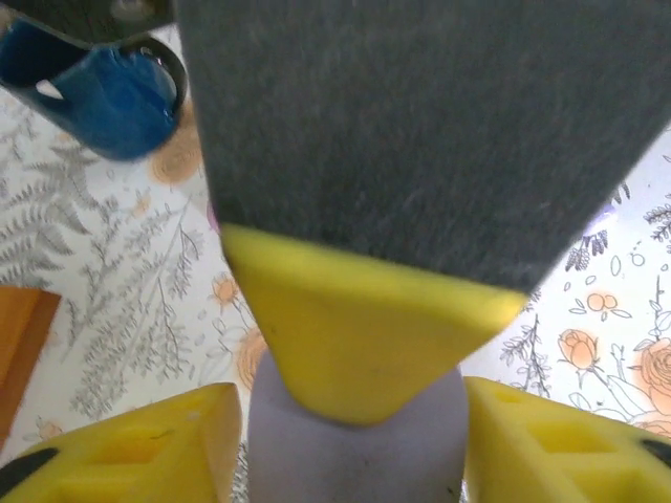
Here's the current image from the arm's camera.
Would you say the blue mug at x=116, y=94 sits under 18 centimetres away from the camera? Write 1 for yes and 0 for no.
0

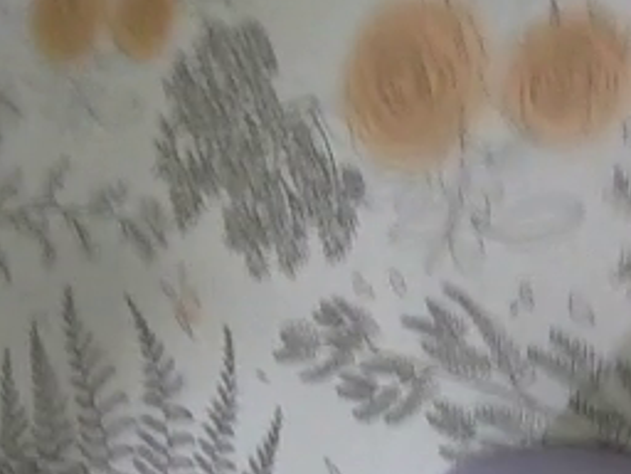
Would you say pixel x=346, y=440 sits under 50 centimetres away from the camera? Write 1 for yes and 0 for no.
1

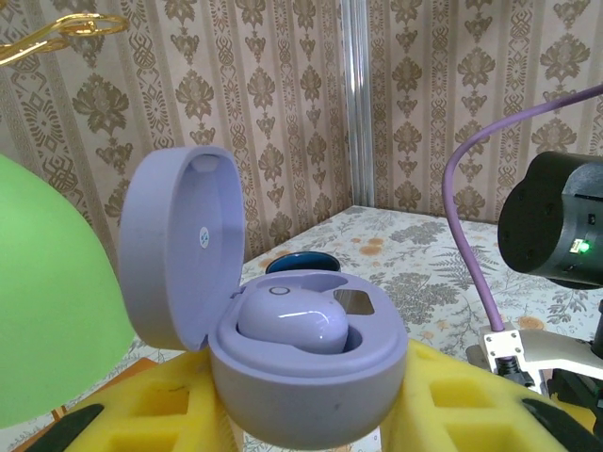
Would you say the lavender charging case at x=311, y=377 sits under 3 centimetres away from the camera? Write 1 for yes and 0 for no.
0

